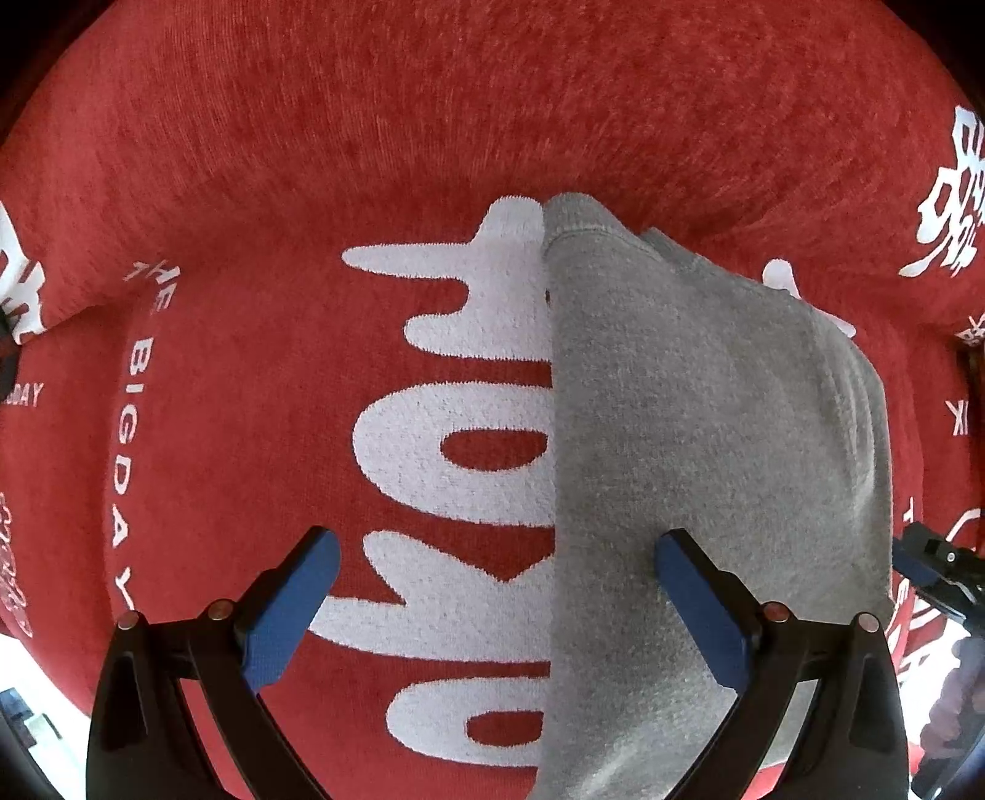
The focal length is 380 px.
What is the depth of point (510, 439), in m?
0.177
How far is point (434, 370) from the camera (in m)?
0.186
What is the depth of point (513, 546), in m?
0.164
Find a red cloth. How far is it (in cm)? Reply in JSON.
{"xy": [237, 145], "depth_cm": 11.0}
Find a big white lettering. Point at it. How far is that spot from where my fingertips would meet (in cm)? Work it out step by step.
Where the fingertips would meet: at (494, 517), depth ≈ 13.1 cm
Big white lettering: at (398, 434), depth ≈ 17.6 cm
Forward = object depth - fingertip depth = 17.6 - 13.1 = 4.5 cm
Right of the fingertips ≈ -4.5 cm
Down from the fingertips ≈ -2.7 cm
Straight-line distance = √(forward² + right² + down²) = √(4.5² + (-4.5)² + (-2.7)²) = 6.9 cm
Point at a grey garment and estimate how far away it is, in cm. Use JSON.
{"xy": [713, 407], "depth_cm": 12.6}
